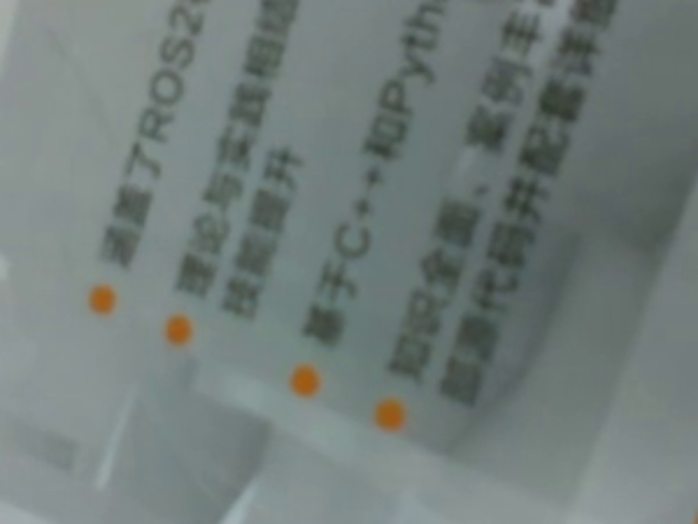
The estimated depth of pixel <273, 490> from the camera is 12.0 cm.
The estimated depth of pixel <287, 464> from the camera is 12.0 cm.
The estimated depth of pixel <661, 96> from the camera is 11.3 cm.
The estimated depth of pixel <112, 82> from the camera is 12.8 cm.
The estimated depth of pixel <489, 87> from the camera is 11.6 cm.
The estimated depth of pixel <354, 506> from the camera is 11.8 cm.
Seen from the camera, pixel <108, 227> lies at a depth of 12.7 cm.
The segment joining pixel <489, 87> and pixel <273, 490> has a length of 3.8 cm.
